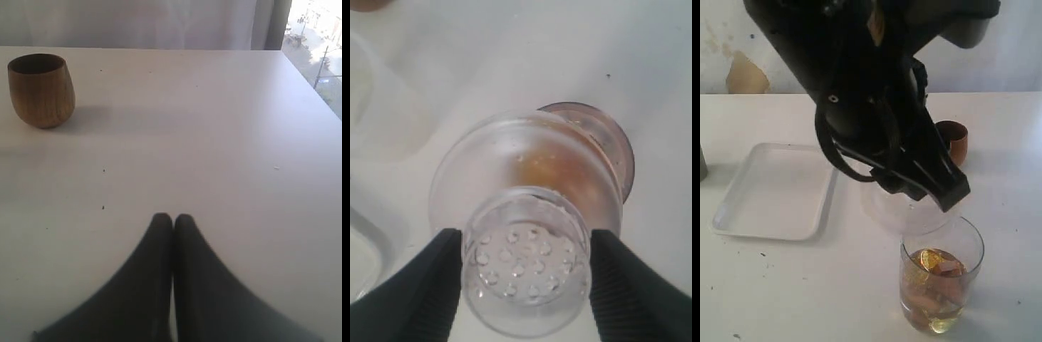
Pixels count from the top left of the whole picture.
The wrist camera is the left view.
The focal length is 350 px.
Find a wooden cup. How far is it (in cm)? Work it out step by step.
Location: (42, 90)
Edge pixels: (34, 54), (49, 127)
Size in the image = √((49 - 34)² + (127 - 54)²) = 75 px
Physical size ≈ 9.7 cm
Depth = focal length · physical size / size in the image = 350 · 9.7 / 75 = 45.3 cm
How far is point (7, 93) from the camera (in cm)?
54.2
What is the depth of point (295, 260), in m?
0.305
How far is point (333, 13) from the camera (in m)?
1.981
